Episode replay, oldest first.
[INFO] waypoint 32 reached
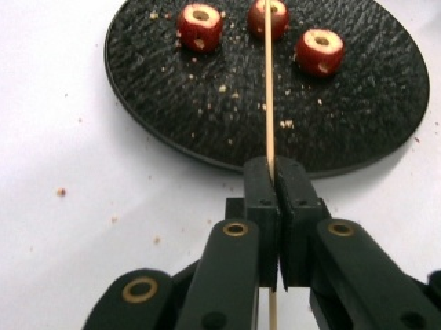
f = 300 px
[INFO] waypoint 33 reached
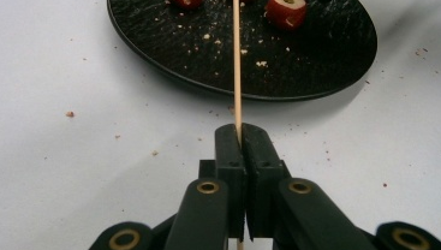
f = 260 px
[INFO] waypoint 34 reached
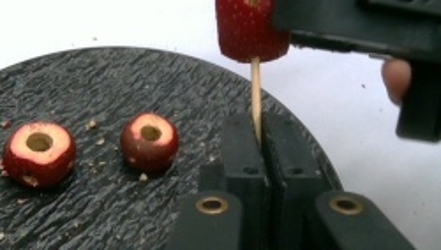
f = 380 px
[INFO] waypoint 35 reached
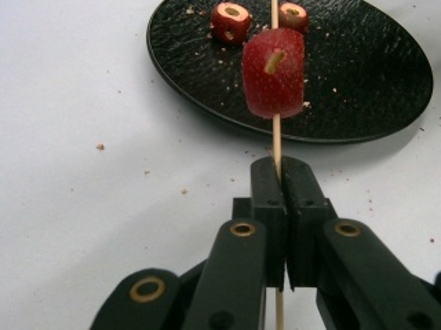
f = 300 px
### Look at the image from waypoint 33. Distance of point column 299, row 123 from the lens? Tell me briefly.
Depth: 17.3 centimetres.

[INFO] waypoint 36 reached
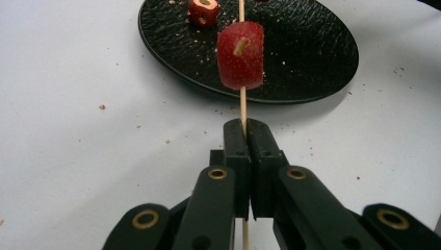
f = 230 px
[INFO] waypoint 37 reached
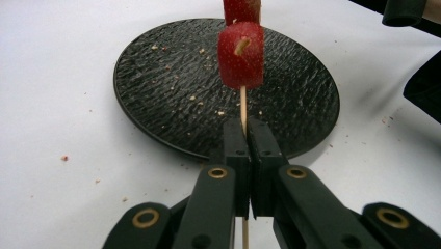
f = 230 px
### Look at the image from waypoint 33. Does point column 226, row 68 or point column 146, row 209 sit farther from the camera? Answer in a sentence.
Point column 226, row 68 lies farther out.

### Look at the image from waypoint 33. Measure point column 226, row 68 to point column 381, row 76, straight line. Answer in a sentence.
I get 13.2 centimetres.

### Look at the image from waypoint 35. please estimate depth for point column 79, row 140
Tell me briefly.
17.9 centimetres, roughly.

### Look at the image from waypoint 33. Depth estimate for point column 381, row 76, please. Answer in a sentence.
The depth is 21.5 centimetres.

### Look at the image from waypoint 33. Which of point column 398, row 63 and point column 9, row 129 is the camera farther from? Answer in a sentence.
The farther one is point column 398, row 63.

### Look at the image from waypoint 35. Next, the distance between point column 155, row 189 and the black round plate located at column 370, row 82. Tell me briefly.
Roughly 16.7 centimetres in a straight line.

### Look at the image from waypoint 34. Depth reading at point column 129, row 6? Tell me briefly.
Around 31.3 centimetres.

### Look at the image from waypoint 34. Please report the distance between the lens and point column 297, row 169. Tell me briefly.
Depth: 7.9 centimetres.

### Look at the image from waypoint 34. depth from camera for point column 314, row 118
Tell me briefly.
About 26.8 centimetres.

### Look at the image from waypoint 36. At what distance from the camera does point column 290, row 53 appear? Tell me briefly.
Estimated at 21.7 centimetres.

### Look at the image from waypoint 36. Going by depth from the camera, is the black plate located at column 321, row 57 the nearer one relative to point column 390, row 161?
no

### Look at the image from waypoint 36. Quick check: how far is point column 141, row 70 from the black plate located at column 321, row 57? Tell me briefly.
About 16.5 centimetres.

